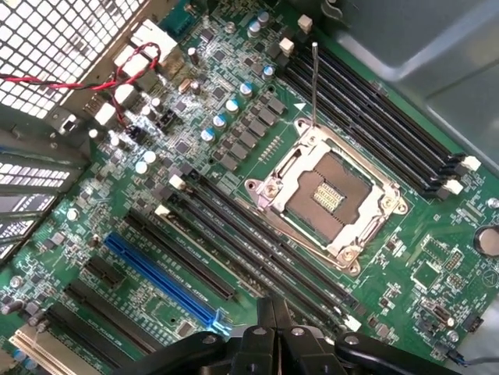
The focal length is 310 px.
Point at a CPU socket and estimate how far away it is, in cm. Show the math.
Location: (332, 195)
Edge pixels: (281, 161), (374, 235)
Span in pixels = √((374 − 281)² + (235 − 161)²) = 119 px
Real span ≈ 8.3 cm
Depth = focal length × real span / span in pixels = 310 × 8.3 / 119 = 21.6 cm
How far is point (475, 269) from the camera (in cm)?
22.2
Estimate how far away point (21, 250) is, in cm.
20.8
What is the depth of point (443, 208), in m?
0.22
